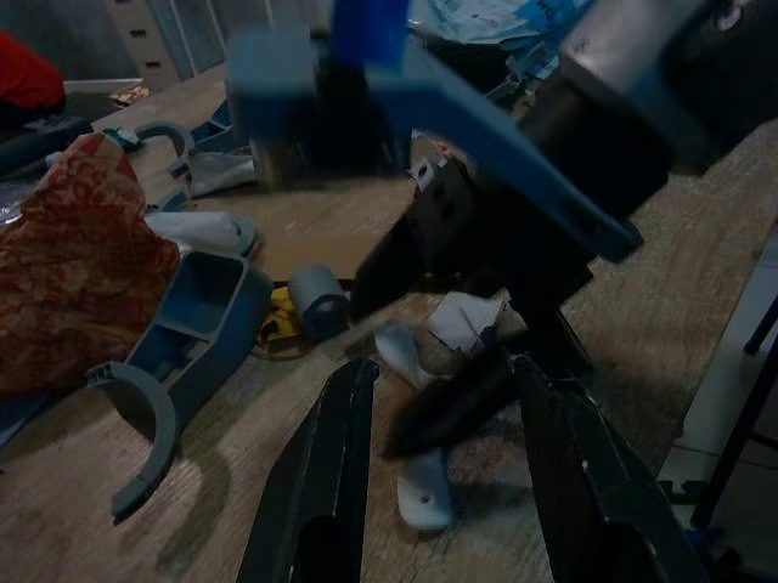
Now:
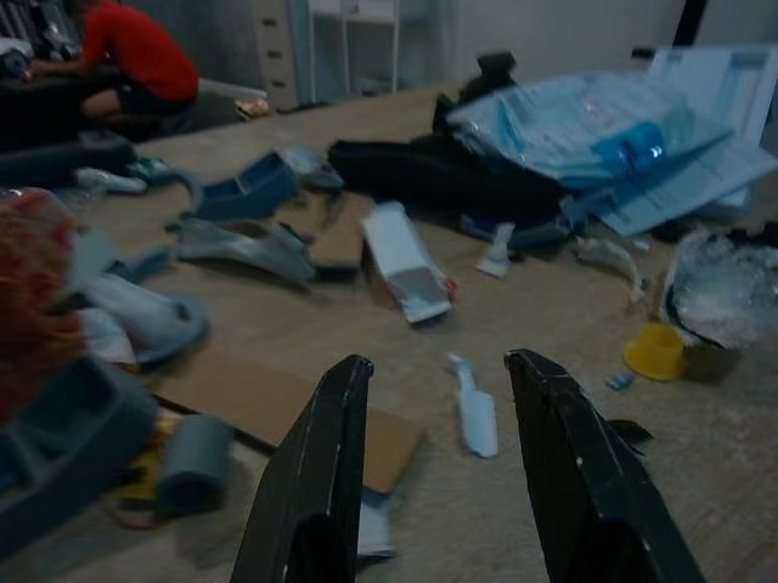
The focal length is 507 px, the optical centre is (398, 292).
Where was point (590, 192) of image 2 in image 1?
[525, 49]
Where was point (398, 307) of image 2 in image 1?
[406, 176]
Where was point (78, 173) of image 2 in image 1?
[47, 158]
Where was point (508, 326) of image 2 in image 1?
hidden
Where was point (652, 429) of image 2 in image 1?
hidden
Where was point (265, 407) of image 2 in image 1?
[345, 261]
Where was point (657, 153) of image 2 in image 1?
[567, 6]
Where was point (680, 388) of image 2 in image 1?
hidden
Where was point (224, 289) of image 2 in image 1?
[252, 206]
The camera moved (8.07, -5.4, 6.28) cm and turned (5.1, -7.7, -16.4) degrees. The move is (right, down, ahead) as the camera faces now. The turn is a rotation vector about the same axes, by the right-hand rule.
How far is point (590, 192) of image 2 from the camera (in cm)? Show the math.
Match in image 1: (525, 49)
Lens distortion: small
Without the rotation = (525, 49) rotated by (-5.1, 7.7, 16.4) degrees = (653, 146)
Disparity in x = 653 - 590 = 63 px
Pixels from centre = 653 - 398 = 255 px
Depth = (focal length * move right - pixels from centre * move ahead) / disparity = (507 * 8.07 - 255 * 6.28) / 63 = (4091.49 - 1601.4) / 63 = 2490.09 / 63 = 39.5 cm
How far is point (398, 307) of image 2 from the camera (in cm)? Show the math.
Match in image 1: (406, 176)
Lens distortion: small
Without the rotation = (406, 176) rotated by (-5.1, 7.7, 16.4) degrees = (499, 237)
Disparity in x = 499 - 398 = 101 px
Pixels from centre = 499 - 398 = 101 px
Depth = (focal length * move right - pixels from centre * move ahead) / disparity = (507 * 8.07 - 101 * 6.28) / 101 = (4091.49 - 634.28) / 101 = 3457.21 / 101 = 34.2 cm
